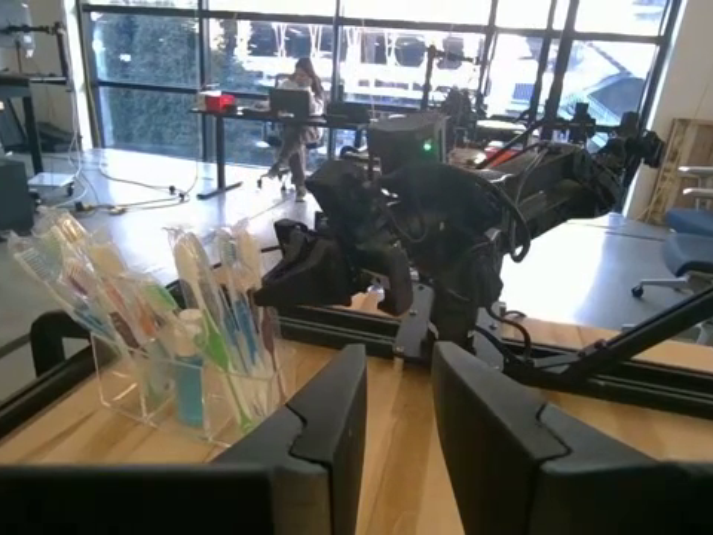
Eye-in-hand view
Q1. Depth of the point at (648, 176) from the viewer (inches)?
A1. 161 in

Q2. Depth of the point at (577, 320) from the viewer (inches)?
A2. 101 in

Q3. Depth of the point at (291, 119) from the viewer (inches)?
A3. 143 in

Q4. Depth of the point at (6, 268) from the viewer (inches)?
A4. 107 in

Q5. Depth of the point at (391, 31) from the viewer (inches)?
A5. 155 in

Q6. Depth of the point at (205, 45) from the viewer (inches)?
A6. 173 in

